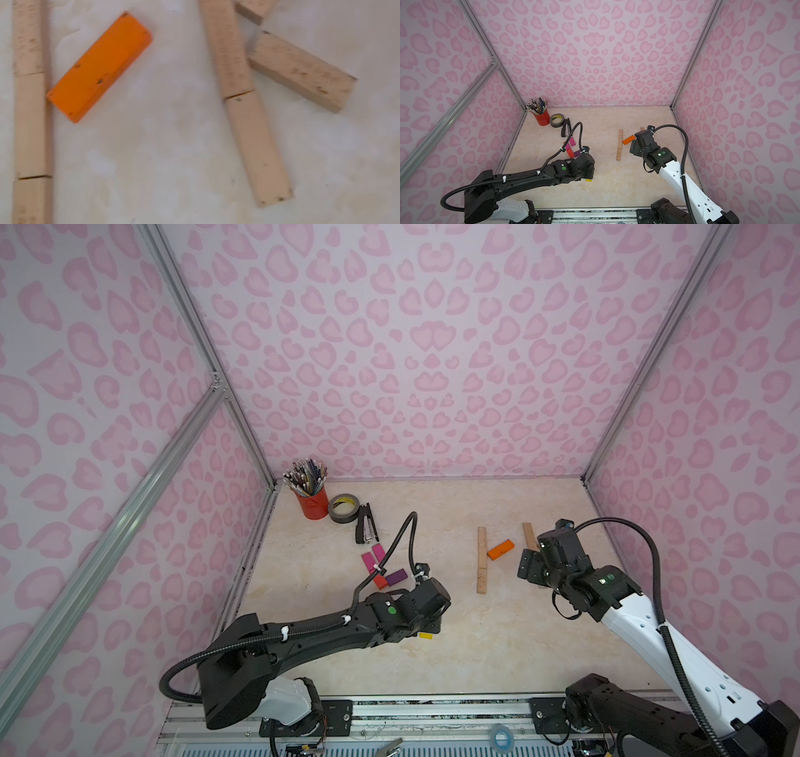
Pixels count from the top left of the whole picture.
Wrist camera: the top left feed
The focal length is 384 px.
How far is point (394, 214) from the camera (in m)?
0.264
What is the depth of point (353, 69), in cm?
29.2
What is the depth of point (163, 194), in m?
0.283
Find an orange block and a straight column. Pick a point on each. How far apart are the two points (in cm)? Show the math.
Orange block: at (99, 67), depth ≈ 29.7 cm
Straight column: at (31, 138), depth ≈ 28.8 cm
Gap across the image ≈ 7.1 cm
Depth gap = 29.7 - 28.8 = 0.9 cm
Total distance = √(gap across the image² + depth gap²) = √(7.1² + 0.9²) = 7.2 cm
